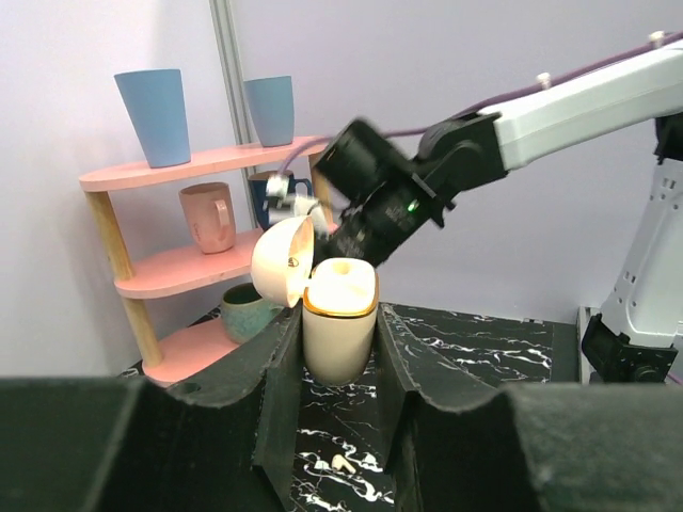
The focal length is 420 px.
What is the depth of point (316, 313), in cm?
11.7
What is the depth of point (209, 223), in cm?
69.4
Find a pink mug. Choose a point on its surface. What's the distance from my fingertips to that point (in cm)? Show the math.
Where the fingertips would meet: at (337, 314), depth ≈ 14.9 cm
Pink mug: at (207, 203), depth ≈ 67.8 cm
Forward = object depth - fingertip depth = 67.8 - 14.9 = 52.9 cm
Right of the fingertips ≈ -21.9 cm
Down from the fingertips ≈ -11.2 cm
Total distance = sqrt(forward^2 + right^2 + down^2) = sqrt(52.9^2 + (-21.9)^2 + (-11.2)^2) = 58.3 cm
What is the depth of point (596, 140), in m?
0.695
